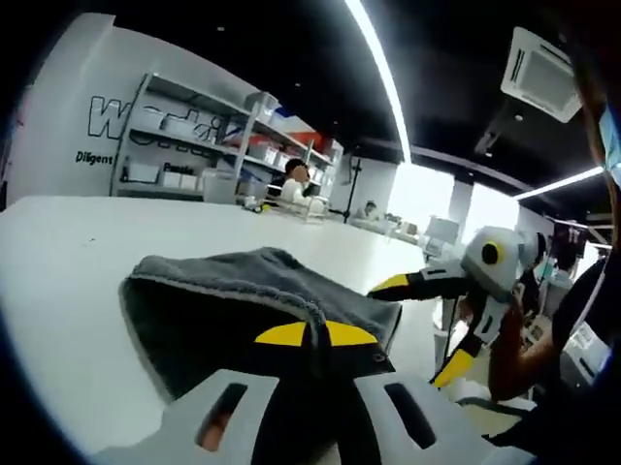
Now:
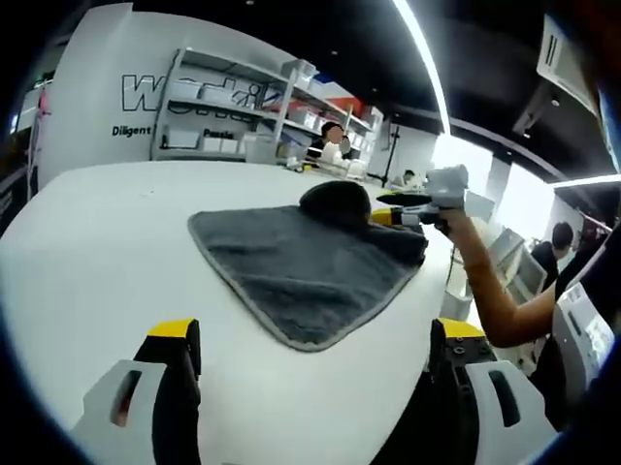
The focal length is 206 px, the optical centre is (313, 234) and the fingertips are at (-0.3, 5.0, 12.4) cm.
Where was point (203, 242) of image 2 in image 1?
[131, 314]
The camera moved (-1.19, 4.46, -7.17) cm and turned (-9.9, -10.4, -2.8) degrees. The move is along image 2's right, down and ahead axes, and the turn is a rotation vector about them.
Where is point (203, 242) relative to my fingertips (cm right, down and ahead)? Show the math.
In image 1: (131, 314)
Lens distortion: too large to triangulate
Depth by eye ≈ 25.4 cm
Right of the camera ≈ -15.1 cm
Down from the camera ≈ 1.2 cm
From the fingertips = (right, down, depth) − fingertips = (-15.1, 1.2, 25.4) − (-0.3, 5.0, 12.4) = (-14.8, -3.8, 13.0) cm
Would the fingertips close on that exact spot? no
